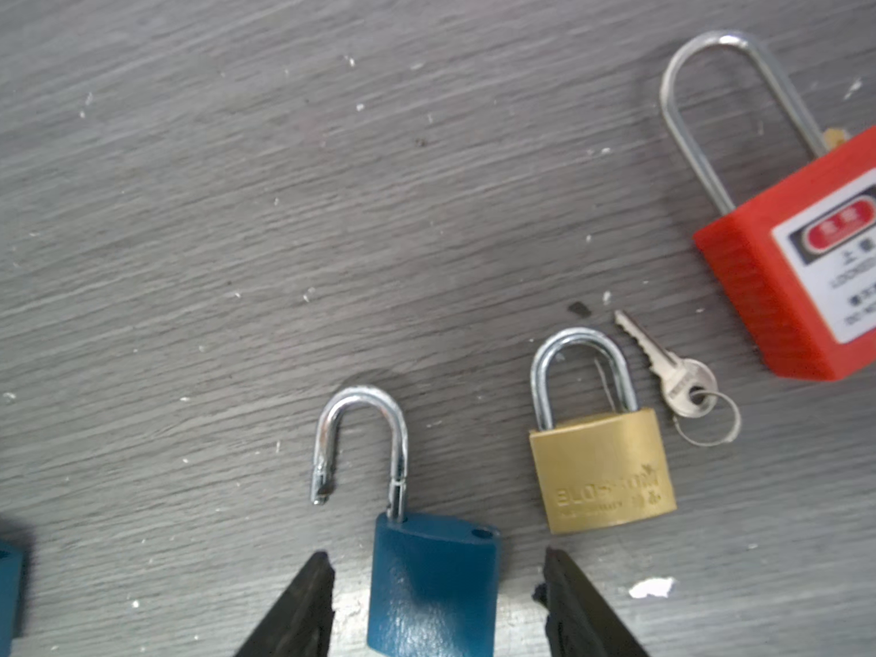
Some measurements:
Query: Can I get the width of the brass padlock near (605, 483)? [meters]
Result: Maybe 0.035 meters.
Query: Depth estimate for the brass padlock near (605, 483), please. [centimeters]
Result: About 10.7 centimeters.
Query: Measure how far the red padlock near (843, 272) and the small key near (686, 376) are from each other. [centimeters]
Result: Just about 4.0 centimeters.
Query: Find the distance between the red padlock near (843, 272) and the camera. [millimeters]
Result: Roughly 91 millimeters from the viewpoint.
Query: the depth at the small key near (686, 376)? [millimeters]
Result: I'd estimate 112 millimeters.
